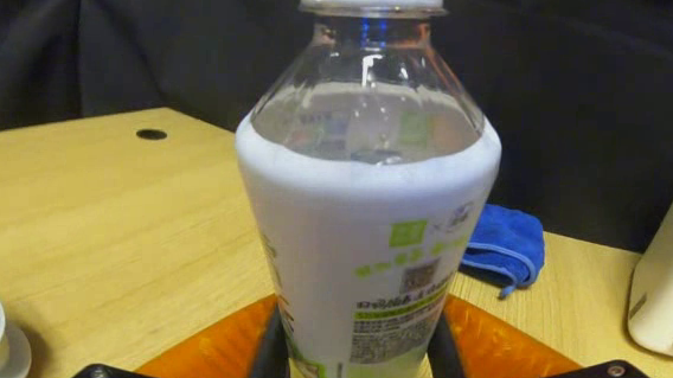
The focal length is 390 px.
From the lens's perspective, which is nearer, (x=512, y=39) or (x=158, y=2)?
(x=512, y=39)

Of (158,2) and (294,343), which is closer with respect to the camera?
(294,343)

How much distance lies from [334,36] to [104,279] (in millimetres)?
288

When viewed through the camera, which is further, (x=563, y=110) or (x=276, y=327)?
(x=563, y=110)

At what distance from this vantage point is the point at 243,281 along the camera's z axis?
293 millimetres

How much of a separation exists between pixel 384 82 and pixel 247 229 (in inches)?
12.66

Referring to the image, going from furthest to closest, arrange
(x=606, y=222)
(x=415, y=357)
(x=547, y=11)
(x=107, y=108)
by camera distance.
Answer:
(x=107, y=108) → (x=606, y=222) → (x=547, y=11) → (x=415, y=357)

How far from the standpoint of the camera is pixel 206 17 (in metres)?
0.526

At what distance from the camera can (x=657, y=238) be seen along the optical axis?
0.308 m

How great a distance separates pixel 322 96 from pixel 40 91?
0.966 meters

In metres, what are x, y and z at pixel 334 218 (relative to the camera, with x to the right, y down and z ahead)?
(0.000, 0.006, 0.063)

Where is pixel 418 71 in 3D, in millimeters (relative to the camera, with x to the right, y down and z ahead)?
(16, -25, 68)

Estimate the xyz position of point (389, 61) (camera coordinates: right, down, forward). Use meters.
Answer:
(0.010, -0.027, 0.067)

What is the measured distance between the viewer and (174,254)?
0.306m

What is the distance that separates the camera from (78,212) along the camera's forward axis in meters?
0.327

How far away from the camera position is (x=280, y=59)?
507 millimetres

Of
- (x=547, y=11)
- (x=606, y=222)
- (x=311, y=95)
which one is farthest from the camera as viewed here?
(x=606, y=222)

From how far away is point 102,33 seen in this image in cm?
61.0

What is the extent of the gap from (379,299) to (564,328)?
29.9cm

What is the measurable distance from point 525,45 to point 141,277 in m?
0.443

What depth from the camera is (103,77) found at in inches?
25.99

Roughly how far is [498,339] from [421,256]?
2.51 inches

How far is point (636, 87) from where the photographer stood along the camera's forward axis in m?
0.294
